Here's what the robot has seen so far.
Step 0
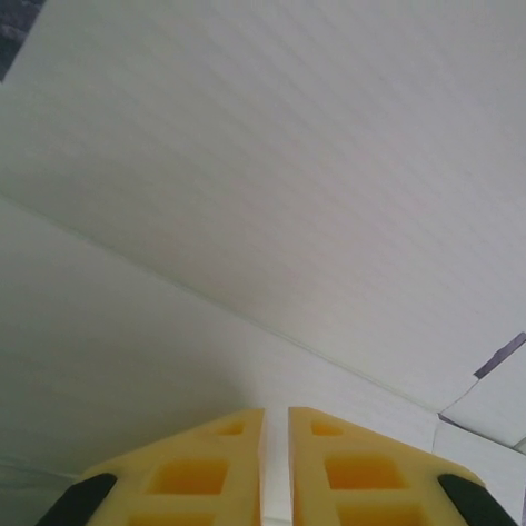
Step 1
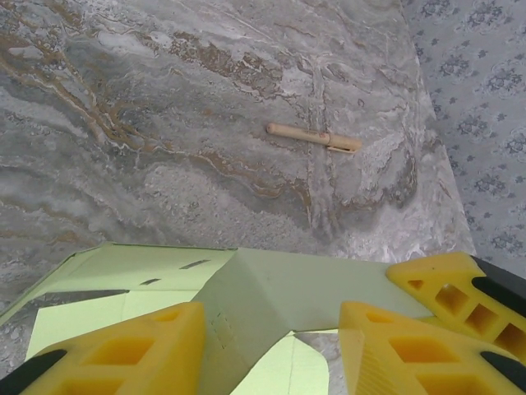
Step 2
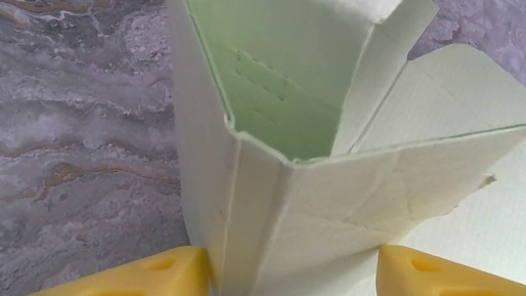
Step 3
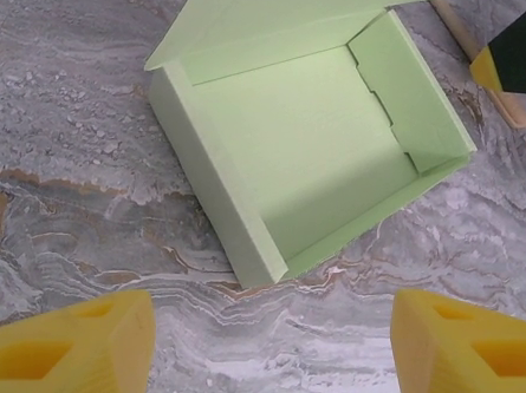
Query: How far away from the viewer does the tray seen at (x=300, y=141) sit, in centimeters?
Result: roughly 26.0 cm
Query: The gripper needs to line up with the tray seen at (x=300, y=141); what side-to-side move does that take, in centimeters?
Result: 1.6 cm right
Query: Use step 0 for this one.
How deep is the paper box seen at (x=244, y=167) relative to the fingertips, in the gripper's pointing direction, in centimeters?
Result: roughly 1.7 cm
